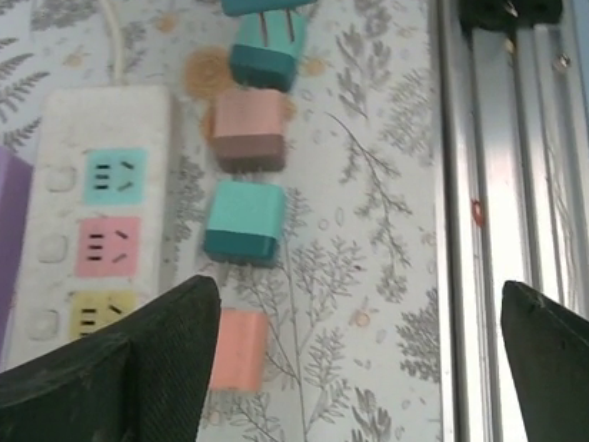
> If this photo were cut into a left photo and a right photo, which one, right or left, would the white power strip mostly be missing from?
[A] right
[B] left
[A] right
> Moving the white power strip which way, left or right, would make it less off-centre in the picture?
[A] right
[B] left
[A] right
